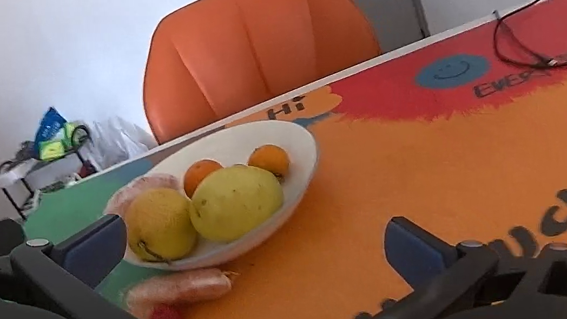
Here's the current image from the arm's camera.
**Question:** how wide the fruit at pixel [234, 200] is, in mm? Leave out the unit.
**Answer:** 50

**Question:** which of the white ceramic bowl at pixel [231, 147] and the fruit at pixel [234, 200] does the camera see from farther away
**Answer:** white ceramic bowl

